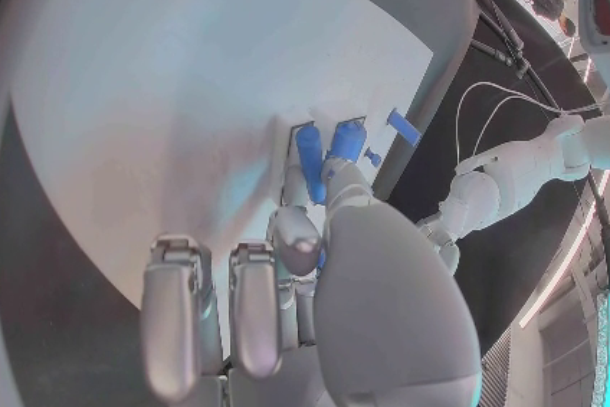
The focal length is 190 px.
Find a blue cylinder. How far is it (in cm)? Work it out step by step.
Position in the image: (396, 121)
Endpoints: (390, 114), (418, 142)
Size in pixels = sqrt((418 - 390)**2 + (142 - 114)**2) = 40 px
Actual size ~ 4.4 cm
Depth = focal length * actual size / size in pixels = 190 * 4.4 / 40 = 20.9 cm
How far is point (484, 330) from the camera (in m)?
0.893
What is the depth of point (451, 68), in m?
0.395
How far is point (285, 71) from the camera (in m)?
0.090
